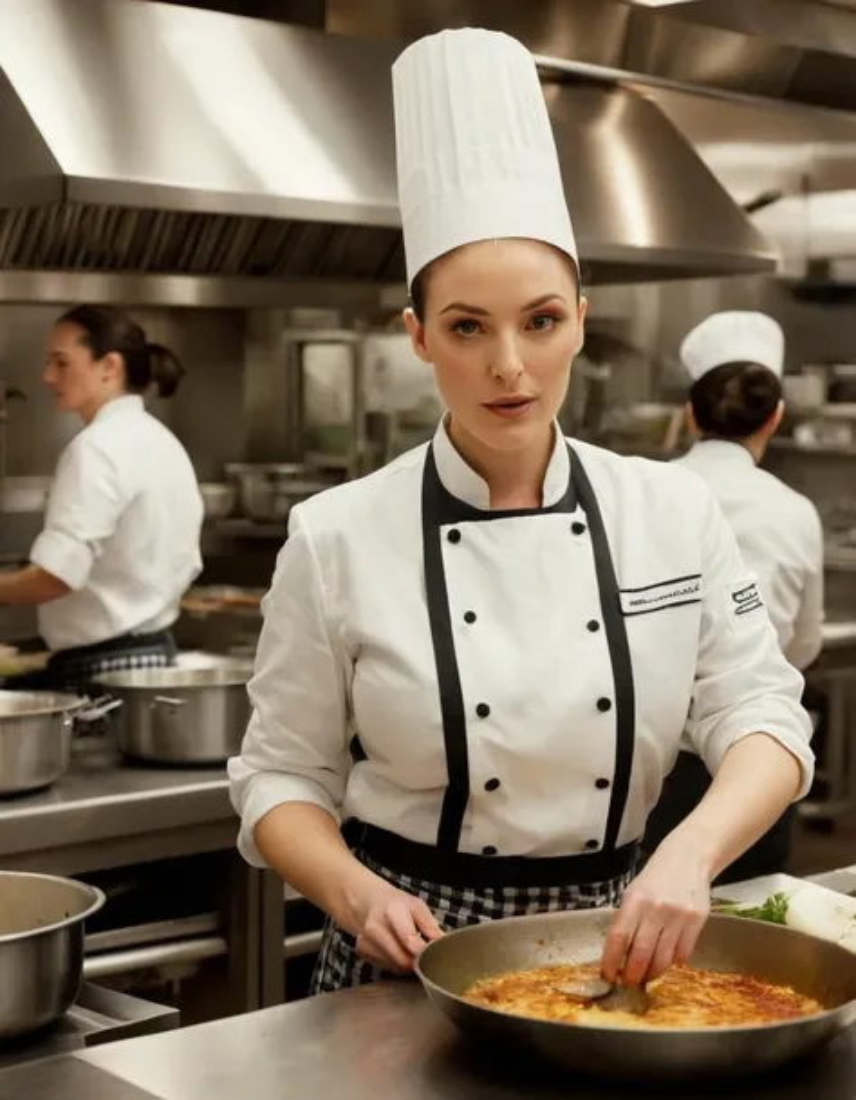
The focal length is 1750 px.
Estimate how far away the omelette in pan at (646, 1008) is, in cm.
160.4
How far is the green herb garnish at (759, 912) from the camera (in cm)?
205.1
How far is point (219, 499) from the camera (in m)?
5.191
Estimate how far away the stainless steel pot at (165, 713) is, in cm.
338.9
